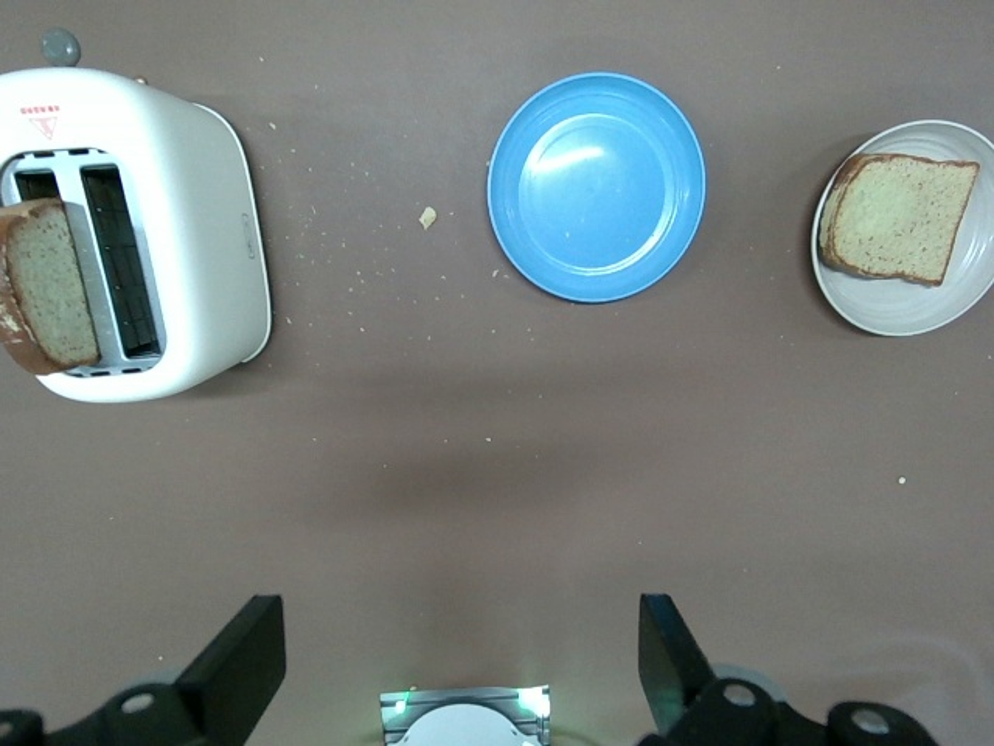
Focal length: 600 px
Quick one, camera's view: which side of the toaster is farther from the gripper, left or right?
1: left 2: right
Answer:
1
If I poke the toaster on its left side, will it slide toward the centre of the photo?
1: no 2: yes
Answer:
2
